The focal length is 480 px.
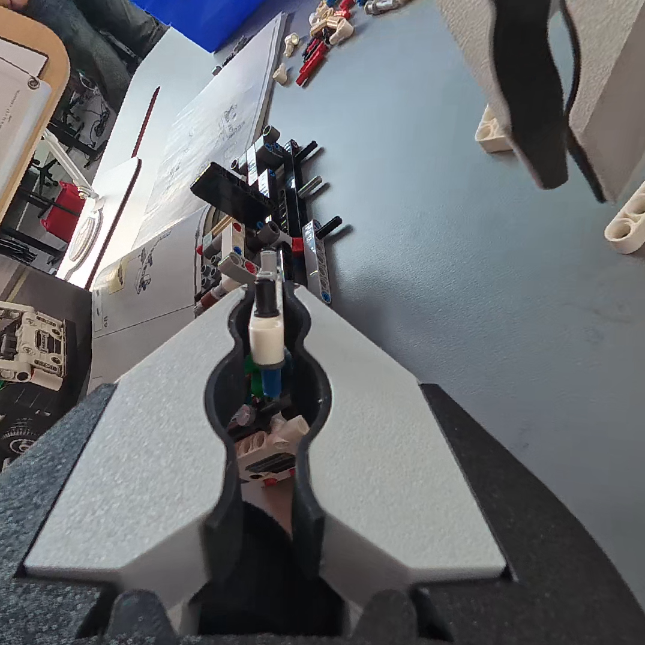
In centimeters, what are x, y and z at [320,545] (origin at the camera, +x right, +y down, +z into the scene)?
(-0.1, 3.3, 7.0)

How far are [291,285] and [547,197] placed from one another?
100 millimetres

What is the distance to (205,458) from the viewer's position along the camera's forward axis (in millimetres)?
77

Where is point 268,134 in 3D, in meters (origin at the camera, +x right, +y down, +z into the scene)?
(-0.036, -0.113, 0.296)

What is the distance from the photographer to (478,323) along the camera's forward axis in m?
0.175

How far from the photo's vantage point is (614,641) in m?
0.059

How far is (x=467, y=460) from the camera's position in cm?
8.2

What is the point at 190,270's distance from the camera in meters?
0.307

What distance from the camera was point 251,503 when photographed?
8.49 inches

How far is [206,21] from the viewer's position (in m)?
0.483

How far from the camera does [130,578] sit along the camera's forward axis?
5.9cm

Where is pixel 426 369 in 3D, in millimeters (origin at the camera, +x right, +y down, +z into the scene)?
(36, 18, 181)

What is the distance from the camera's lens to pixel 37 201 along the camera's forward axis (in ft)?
14.845
